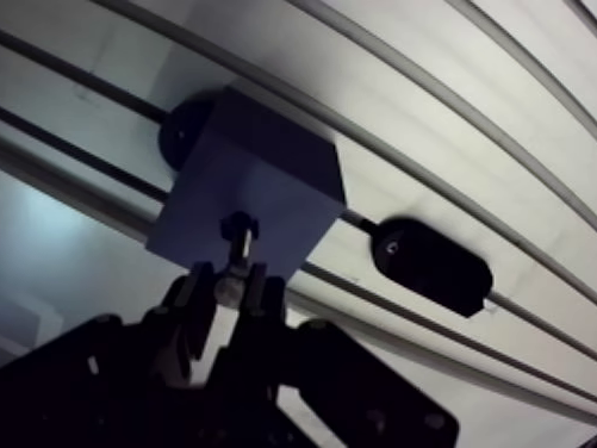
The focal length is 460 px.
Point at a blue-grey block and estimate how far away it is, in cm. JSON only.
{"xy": [261, 168], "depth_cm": 20.0}
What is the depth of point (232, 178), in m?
0.202
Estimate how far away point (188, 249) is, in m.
0.224
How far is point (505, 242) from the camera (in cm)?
31.4
